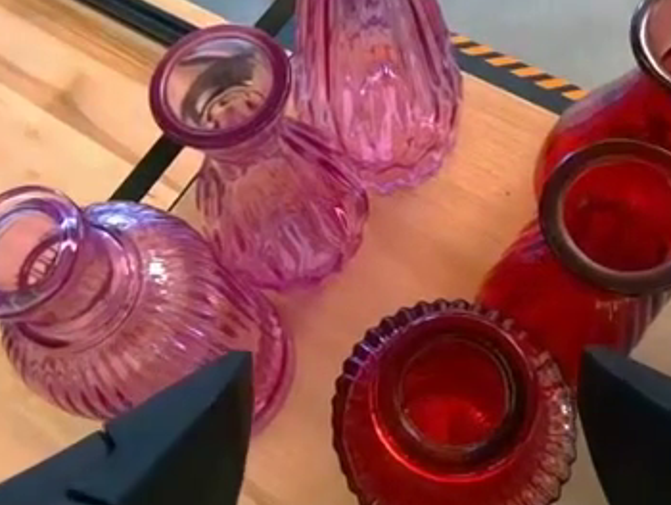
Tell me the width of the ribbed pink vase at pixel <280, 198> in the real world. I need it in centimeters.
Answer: 4.3
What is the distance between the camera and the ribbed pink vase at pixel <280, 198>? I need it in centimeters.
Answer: 19.9
